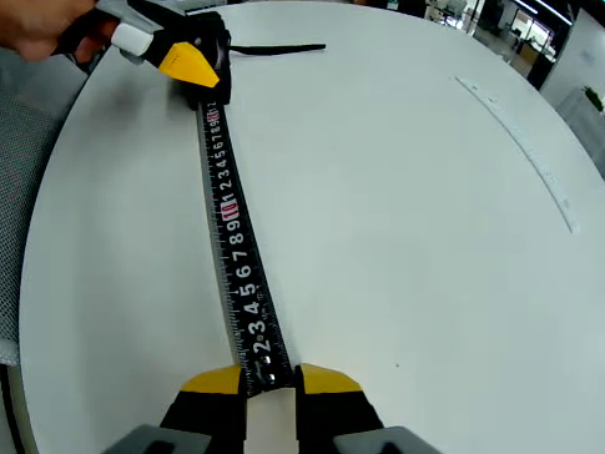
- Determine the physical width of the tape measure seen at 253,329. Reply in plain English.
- The real width of the tape measure seen at 253,329 is roughly 0.025 meters.
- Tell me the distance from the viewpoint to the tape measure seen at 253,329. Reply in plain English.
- The distance between the lens and the tape measure seen at 253,329 is 0.118 meters.
